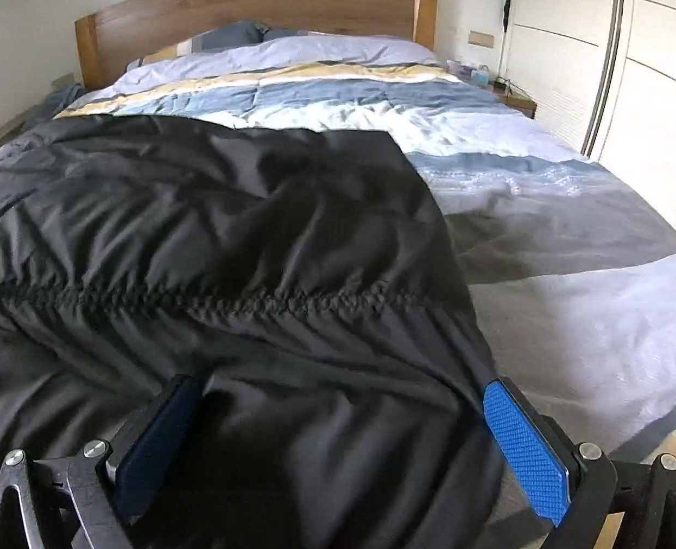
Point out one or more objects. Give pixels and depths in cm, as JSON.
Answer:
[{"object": "bedside table", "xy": [515, 97], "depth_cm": 134.5}]

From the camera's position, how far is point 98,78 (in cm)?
117.5

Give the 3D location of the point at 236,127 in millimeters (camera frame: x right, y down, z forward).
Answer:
(-184, -268, 548)

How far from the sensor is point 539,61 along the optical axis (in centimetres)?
122.6

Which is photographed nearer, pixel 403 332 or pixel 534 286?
pixel 403 332

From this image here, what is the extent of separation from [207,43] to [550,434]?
1.672 meters

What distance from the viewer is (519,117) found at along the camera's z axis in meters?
0.701

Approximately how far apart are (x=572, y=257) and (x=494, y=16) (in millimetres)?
1909

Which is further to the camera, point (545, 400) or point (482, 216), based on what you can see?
point (482, 216)

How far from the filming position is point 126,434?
0.230ft

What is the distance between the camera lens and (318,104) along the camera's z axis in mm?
653

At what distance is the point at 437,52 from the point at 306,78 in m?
1.077

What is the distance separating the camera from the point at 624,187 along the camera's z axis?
1.429 feet

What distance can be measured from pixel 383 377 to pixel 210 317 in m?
0.075

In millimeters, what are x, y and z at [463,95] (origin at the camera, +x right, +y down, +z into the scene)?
(353, -508, 804)

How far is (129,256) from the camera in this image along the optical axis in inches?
4.97

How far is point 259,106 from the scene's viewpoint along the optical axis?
2.183ft
